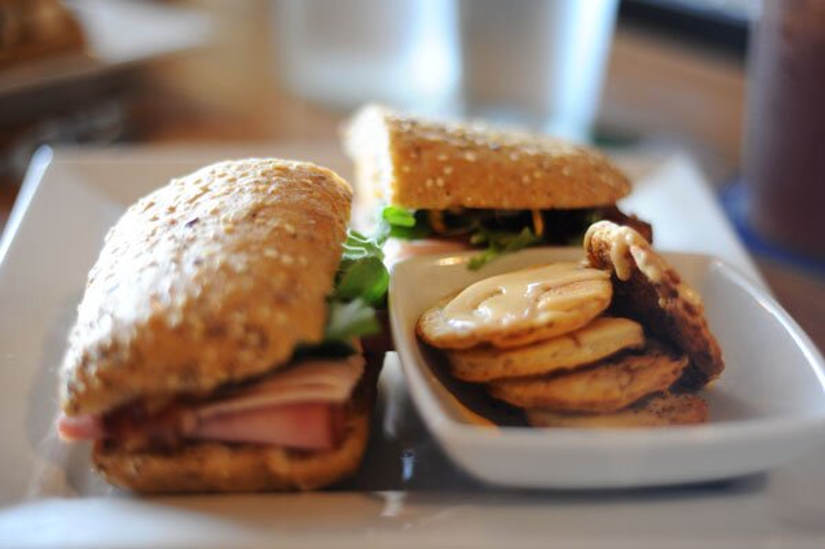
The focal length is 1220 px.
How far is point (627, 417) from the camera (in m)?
0.33
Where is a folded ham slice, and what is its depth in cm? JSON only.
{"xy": [253, 410], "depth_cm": 32.3}
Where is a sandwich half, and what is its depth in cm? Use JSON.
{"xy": [226, 336], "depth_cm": 31.5}
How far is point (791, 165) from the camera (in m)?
0.50
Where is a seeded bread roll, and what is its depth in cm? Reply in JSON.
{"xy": [475, 167], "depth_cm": 41.0}
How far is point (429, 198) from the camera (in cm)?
40.4
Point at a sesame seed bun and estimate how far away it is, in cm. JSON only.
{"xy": [206, 282], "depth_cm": 32.4}
